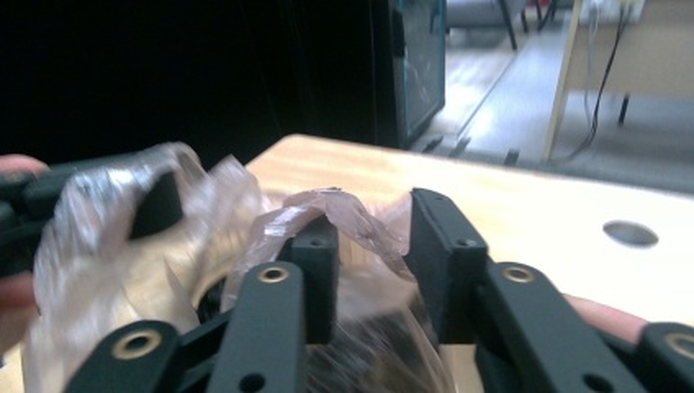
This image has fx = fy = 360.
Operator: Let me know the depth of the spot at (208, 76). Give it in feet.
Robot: Around 4.3 feet.
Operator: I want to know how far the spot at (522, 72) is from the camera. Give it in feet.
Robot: Around 8.3 feet.
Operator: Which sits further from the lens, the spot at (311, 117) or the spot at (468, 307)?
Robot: The spot at (311, 117).
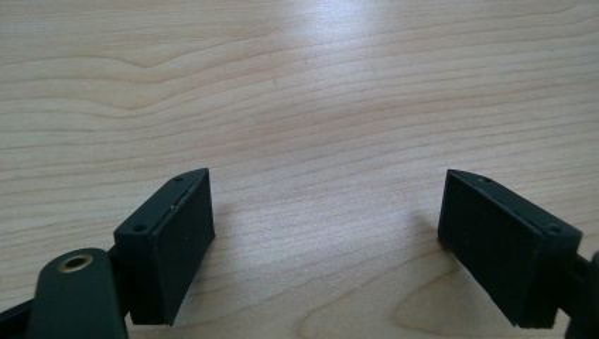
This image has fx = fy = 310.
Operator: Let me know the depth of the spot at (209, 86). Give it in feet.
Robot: Around 0.4 feet.
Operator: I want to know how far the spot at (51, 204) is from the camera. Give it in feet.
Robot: Around 0.4 feet.
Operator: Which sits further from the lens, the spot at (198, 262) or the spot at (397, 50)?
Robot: The spot at (397, 50).
